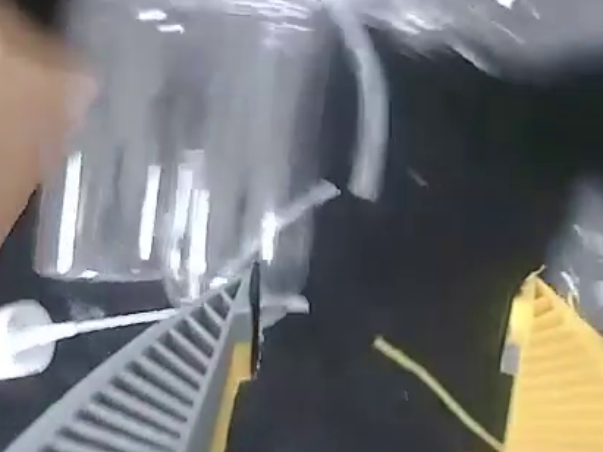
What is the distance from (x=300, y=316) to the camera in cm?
25.8

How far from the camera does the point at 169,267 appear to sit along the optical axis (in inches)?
11.18

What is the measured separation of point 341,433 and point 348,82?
5.20 inches

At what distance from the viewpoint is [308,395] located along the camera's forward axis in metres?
0.254

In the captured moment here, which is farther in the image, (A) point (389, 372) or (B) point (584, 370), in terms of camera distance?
(A) point (389, 372)

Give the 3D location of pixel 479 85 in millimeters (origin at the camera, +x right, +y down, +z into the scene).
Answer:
(63, -50, 231)

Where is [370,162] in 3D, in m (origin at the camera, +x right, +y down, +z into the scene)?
(0.026, -0.024, 0.249)

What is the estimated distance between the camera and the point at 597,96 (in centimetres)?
21.1

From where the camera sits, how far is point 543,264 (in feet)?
0.712

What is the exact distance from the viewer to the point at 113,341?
0.972 feet

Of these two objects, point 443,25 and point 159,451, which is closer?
point 159,451

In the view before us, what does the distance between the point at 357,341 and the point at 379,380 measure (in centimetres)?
1.6

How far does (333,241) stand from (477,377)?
2.83 inches

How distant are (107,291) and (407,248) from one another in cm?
13.9

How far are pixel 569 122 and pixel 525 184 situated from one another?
0.025m

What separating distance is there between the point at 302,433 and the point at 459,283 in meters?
0.083

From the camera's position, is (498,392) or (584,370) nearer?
(584,370)

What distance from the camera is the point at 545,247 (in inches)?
8.54

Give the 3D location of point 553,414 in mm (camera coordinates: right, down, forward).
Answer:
(36, 27, 94)

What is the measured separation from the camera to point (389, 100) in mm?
247

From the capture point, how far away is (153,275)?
0.288 metres
